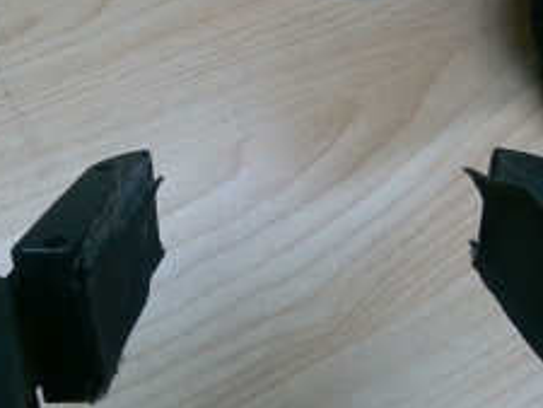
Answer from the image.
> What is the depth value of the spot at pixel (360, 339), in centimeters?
16.7 centimeters
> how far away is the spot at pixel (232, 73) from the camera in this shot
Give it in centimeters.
21.6 centimeters
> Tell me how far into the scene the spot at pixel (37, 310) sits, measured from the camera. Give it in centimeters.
7.5 centimeters
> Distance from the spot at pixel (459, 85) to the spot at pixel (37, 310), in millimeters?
197 millimeters
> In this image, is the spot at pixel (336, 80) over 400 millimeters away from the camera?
nope
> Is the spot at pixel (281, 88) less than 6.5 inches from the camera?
nope
